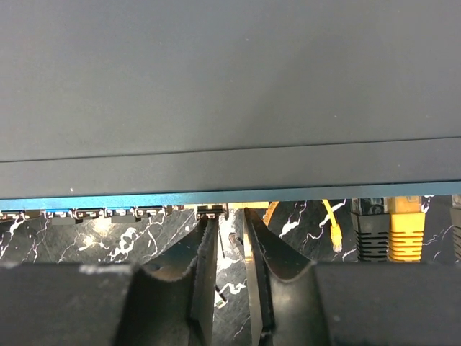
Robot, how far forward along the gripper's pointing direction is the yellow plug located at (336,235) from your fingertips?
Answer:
Around 4.6 in
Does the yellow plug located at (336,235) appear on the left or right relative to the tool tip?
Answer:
Right
